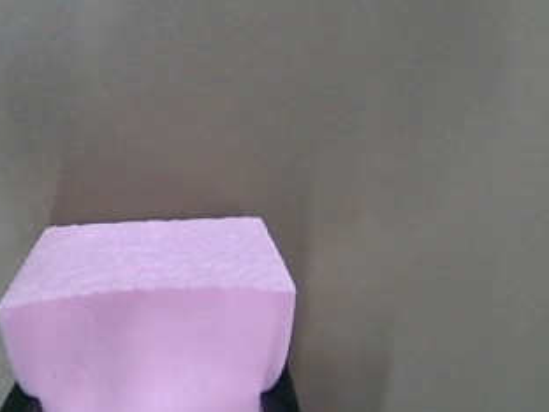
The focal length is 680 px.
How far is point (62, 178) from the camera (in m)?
0.190
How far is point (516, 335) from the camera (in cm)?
20.6
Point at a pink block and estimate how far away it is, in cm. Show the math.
Position in the image: (148, 328)
Endpoints: (25, 389), (264, 389)
Apparent size = 264 − 25 = 239 px
Actual size ≈ 4.7 cm
Depth = focal length × actual size ÷ apparent size = 680 × 4.7 ÷ 239 = 13.4 cm
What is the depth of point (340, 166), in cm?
19.6
